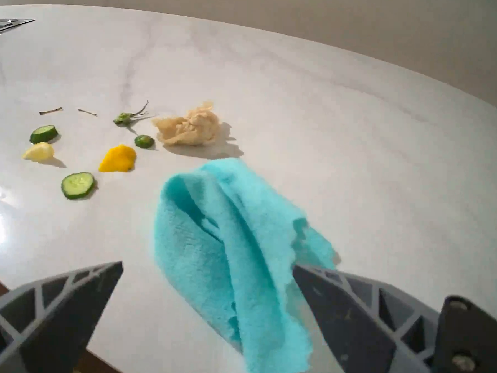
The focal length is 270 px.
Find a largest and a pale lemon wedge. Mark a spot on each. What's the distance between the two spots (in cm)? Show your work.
Largest: at (78, 185), depth: about 22.2 cm
Pale lemon wedge: at (39, 152), depth: about 24.3 cm
Gap in the image plane: about 6.0 cm
Depth gap = 24.3 - 22.2 = 2.1 cm
Straight-line distance = sqrt(gap in the image plane^2 + depth gap^2) = sqrt(6.0^2 + 2.1^2) = 6.4 cm
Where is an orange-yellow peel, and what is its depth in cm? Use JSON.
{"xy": [118, 159], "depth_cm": 24.7}
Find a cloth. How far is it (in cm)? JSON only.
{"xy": [230, 249], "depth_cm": 15.8}
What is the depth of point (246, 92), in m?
0.402
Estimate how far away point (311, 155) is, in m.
0.291
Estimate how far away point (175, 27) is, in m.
0.677
